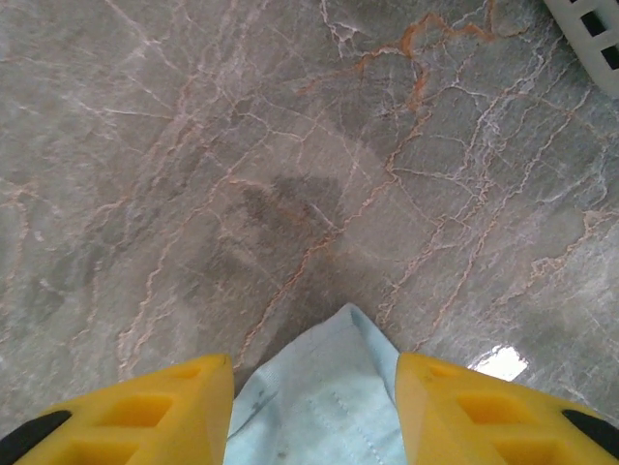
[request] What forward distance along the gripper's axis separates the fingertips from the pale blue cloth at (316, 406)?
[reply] 0.015 meters ahead.
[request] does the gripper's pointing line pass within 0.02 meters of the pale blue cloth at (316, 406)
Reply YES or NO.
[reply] NO
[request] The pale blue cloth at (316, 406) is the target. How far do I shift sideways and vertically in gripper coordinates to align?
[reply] You'd move 0.001 meters to the right and 0.031 meters down.
